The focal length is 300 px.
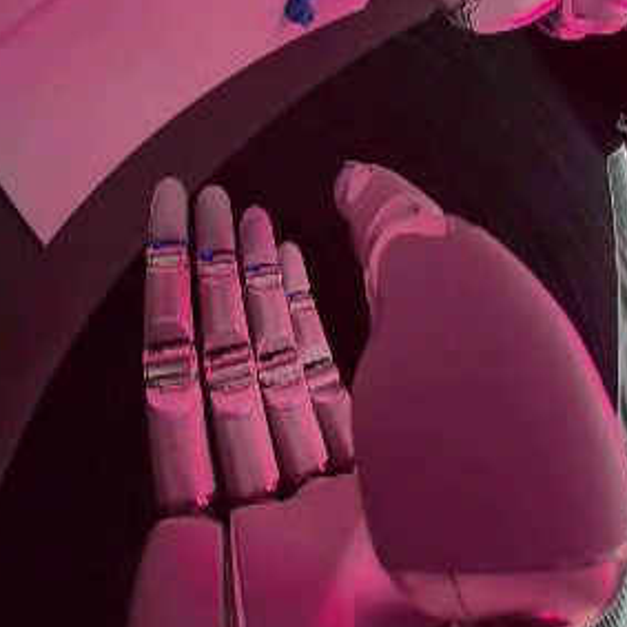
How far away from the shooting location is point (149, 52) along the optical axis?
5.29 inches

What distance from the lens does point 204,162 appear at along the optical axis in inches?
11.34

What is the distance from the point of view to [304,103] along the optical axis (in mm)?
372

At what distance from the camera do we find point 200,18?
0.147 metres

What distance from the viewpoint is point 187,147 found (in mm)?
248

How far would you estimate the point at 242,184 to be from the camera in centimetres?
33.1

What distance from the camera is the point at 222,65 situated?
0.646 ft

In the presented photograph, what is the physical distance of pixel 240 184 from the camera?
33.0 cm

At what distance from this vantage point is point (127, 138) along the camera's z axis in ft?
0.542
